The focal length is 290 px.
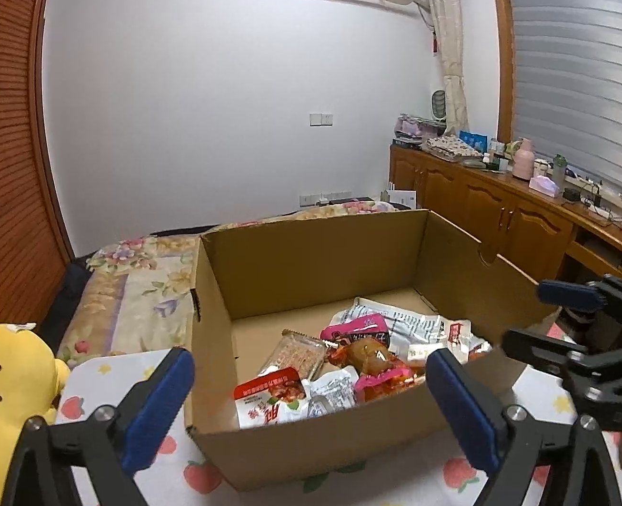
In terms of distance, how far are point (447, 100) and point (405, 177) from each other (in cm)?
68.0

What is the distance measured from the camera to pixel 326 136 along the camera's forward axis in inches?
77.73

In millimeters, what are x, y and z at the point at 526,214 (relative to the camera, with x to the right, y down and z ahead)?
(1041, -200, 1128)

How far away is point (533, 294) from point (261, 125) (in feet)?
6.192

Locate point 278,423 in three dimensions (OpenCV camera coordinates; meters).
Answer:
(-0.015, 0.079, 0.120)

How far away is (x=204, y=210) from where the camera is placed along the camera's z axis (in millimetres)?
1931

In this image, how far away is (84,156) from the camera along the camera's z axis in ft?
4.678

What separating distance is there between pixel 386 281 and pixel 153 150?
5.889 ft

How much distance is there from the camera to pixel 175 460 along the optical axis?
0.620 feet

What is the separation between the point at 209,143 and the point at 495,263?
1843mm

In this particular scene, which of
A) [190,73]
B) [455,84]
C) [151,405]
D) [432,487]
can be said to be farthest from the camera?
[455,84]

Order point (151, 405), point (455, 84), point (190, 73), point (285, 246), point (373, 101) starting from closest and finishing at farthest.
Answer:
1. point (151, 405)
2. point (285, 246)
3. point (190, 73)
4. point (455, 84)
5. point (373, 101)

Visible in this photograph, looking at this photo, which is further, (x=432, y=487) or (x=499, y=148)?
(x=499, y=148)

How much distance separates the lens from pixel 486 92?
4.954 feet

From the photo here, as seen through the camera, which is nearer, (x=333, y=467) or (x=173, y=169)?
(x=333, y=467)

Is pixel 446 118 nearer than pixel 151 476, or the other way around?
pixel 151 476

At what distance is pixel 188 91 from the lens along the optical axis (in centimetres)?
151.9

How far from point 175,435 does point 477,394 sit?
0.260 meters

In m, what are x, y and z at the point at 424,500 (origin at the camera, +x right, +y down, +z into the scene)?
(0.092, 0.197, 0.159)

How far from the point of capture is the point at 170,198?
1.802 m

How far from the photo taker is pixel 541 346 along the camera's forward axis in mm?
111

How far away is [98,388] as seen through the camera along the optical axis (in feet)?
0.800

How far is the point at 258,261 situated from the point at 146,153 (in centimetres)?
174.5
